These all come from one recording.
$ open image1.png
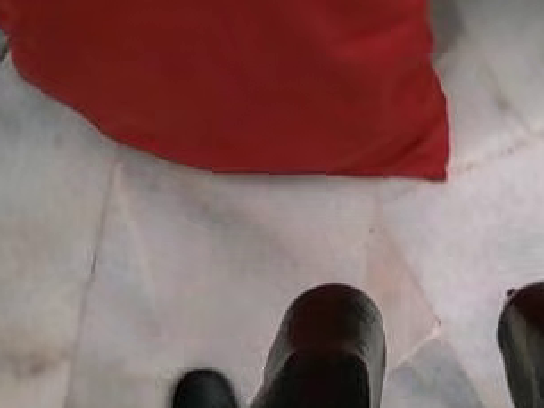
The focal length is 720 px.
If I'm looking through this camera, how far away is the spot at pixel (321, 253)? Approximately 64.2 centimeters
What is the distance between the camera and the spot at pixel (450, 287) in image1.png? Approximately 60.1 centimeters
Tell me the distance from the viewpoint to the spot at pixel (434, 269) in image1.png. Approximately 60.8 centimeters
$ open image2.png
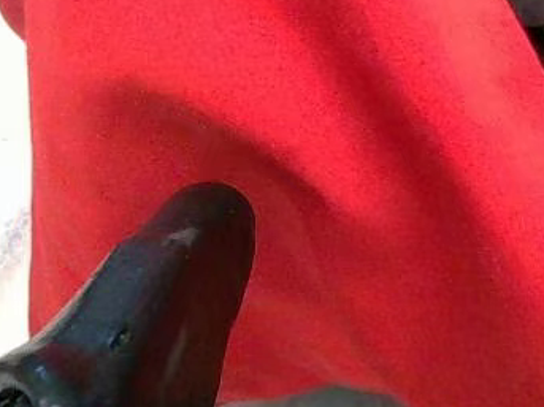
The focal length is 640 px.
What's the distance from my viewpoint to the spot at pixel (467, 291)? Approximately 8.6 centimeters
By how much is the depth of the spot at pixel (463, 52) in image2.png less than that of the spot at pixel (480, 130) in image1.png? 53.7 centimeters
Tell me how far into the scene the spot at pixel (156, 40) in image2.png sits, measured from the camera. Approximately 11.2 centimeters
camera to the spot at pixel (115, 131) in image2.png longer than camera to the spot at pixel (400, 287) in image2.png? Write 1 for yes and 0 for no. 1
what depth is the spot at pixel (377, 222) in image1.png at Approximately 63.1 centimeters
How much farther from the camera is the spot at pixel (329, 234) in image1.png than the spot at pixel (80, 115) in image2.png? 51.0 centimeters
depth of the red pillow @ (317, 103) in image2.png Approximately 9.9 centimeters
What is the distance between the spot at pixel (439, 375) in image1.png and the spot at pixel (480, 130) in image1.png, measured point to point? Approximately 21.4 centimeters
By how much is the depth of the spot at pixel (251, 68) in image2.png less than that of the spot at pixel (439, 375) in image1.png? 48.9 centimeters
